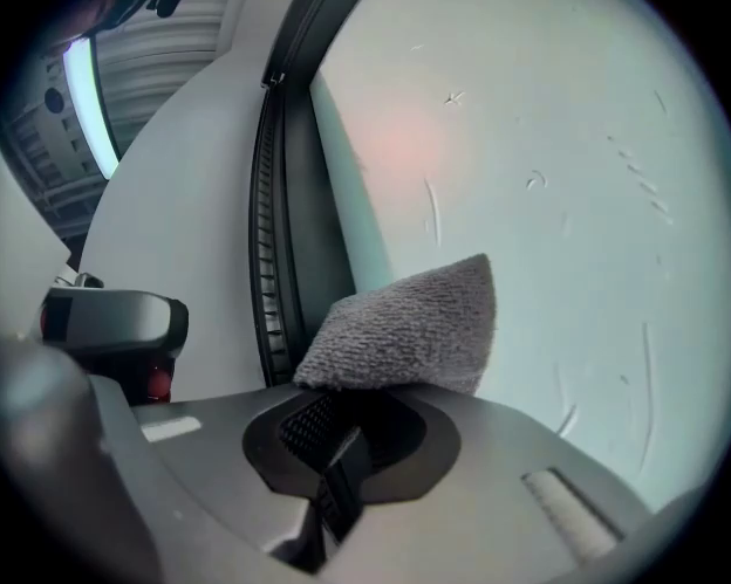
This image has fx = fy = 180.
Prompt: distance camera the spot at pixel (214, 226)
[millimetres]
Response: 198

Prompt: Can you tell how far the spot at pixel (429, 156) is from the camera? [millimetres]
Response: 92

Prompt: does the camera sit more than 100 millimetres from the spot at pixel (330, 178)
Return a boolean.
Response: true

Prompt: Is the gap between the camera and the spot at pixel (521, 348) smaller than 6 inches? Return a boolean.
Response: true

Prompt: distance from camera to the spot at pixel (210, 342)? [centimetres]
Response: 16.8

